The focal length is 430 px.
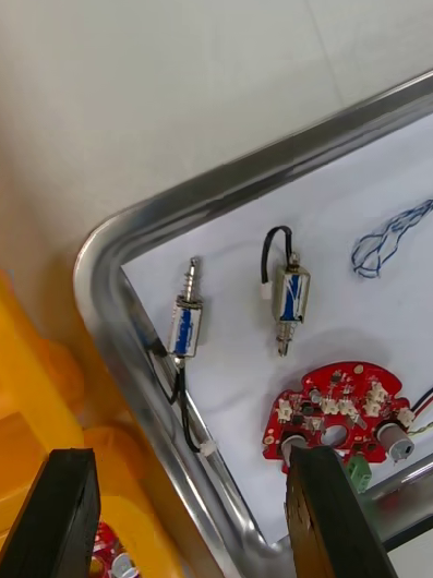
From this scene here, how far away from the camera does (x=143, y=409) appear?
0.222 m

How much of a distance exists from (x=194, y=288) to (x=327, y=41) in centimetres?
15.1

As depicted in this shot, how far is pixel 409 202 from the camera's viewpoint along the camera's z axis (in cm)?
25.5

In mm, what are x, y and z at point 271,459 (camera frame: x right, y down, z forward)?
(33, 105, 274)

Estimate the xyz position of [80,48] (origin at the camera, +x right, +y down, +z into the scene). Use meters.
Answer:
(-0.067, -0.118, 0.198)

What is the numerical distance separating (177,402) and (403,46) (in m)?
0.237

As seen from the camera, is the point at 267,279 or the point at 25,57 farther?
the point at 267,279

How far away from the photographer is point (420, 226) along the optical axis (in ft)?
0.855

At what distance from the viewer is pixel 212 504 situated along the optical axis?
25.4 centimetres

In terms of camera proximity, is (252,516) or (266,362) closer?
(266,362)

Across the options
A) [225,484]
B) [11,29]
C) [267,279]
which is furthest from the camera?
[225,484]

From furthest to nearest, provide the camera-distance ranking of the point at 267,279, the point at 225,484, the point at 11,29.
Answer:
the point at 225,484 → the point at 267,279 → the point at 11,29

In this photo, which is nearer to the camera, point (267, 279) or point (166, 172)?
point (166, 172)

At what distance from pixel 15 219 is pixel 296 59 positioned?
170mm

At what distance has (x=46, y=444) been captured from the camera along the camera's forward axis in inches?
6.92

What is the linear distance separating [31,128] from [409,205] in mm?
215

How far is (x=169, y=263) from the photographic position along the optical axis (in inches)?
9.20

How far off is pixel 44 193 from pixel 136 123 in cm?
5.9

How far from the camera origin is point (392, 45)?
0.231 meters

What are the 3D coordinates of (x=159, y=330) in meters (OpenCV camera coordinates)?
(-0.032, 0.023, 0.243)

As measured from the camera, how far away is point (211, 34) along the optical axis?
0.210 m

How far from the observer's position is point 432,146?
0.819ft

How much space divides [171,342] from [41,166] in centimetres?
11.4
